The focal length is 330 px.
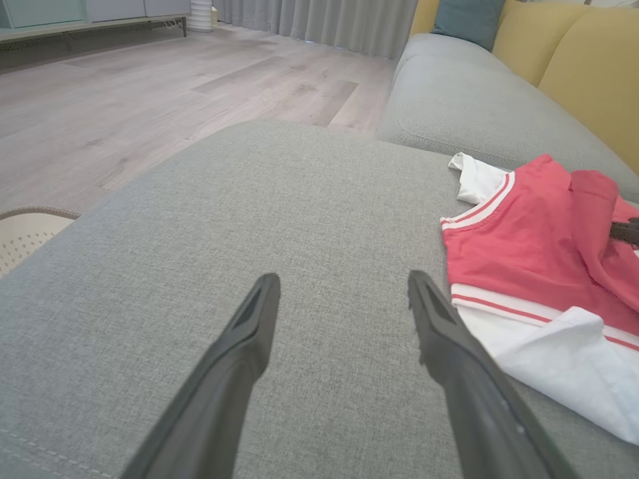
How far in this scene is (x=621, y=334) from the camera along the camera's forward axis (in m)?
0.20

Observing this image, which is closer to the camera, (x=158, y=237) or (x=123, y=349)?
(x=123, y=349)

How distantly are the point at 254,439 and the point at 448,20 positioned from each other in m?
2.84

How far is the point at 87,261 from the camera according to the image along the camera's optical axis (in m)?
0.24

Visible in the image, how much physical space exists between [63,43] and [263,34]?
184.8 centimetres

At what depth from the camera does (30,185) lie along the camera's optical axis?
0.91m

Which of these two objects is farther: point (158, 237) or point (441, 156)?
point (441, 156)

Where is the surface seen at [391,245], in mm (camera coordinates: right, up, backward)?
(60, -5, -265)

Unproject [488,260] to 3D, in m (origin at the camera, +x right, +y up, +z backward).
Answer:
(0.128, -0.016, -0.235)

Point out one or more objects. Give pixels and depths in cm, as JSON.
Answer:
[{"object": "garment", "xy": [529, 246], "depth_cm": 25.9}]

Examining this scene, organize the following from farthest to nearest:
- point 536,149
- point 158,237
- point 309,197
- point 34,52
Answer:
1. point 34,52
2. point 536,149
3. point 309,197
4. point 158,237

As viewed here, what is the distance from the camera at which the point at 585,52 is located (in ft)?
3.45

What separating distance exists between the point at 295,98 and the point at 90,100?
940mm

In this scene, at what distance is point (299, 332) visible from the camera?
201 mm

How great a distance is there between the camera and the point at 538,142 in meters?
0.63

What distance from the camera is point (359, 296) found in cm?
22.3

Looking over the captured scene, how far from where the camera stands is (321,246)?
25.8 cm

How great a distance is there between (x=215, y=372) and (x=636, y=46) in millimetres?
1283
